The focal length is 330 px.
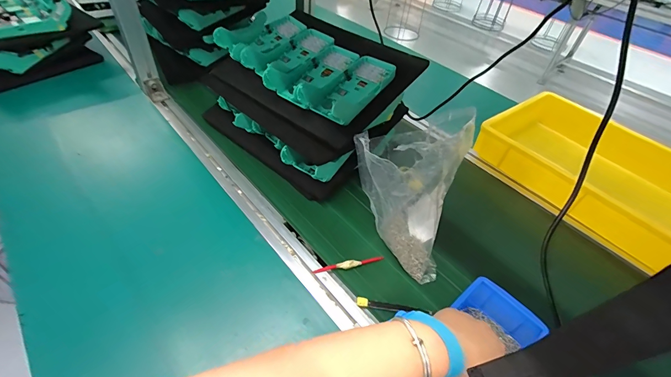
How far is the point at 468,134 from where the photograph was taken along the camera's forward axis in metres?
0.427

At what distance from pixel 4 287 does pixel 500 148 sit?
4.860 ft

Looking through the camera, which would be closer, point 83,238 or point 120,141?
point 120,141

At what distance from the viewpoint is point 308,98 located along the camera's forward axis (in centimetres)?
53.6

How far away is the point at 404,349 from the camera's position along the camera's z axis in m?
0.270

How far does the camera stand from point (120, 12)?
0.666 meters

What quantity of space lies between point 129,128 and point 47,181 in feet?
0.947

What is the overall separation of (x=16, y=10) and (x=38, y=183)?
415 millimetres

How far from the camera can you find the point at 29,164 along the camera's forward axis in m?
0.823

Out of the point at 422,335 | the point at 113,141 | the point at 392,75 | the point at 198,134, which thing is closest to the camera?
the point at 422,335

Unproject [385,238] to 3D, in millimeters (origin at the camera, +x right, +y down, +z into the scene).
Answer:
(81, 80, 530)

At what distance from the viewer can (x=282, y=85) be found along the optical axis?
1.901 feet

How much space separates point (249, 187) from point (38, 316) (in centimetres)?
97.1

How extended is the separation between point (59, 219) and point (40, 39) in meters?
0.489

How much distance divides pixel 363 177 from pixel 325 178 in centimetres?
9.5

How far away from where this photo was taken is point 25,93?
2.324 feet

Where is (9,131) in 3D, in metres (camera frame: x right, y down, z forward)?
(-0.739, -0.129, 0.746)

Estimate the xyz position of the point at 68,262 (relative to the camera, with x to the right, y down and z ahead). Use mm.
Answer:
(-834, 230, 1026)

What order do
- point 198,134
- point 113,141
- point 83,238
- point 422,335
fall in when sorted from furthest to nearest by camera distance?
1. point 83,238
2. point 113,141
3. point 198,134
4. point 422,335

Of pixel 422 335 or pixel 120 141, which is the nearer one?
pixel 422 335

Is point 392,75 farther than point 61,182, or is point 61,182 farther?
point 61,182

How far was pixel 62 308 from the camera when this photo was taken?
3.396ft

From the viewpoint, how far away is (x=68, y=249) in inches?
39.58
